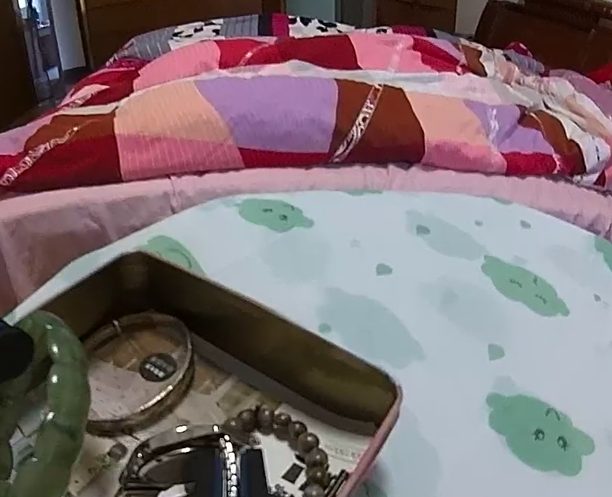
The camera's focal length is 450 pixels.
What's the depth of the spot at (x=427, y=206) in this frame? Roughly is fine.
0.37 meters
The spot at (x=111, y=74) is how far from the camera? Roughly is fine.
1.20 meters
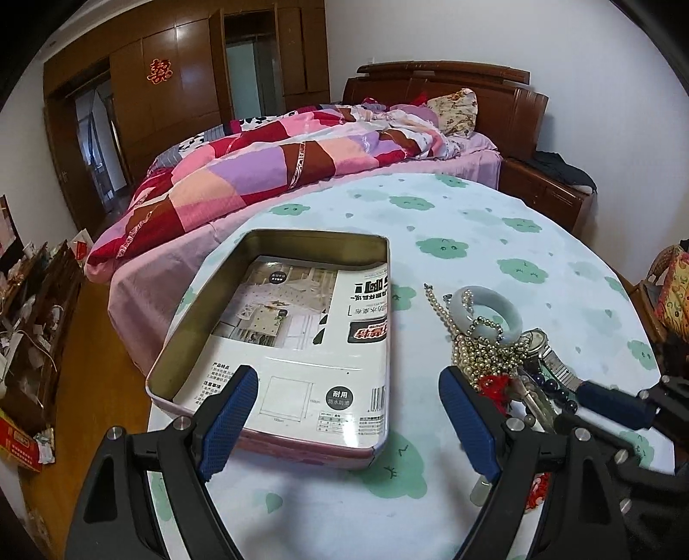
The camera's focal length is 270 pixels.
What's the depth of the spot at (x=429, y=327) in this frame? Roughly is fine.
0.23 meters
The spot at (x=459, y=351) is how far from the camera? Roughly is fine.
0.19 meters
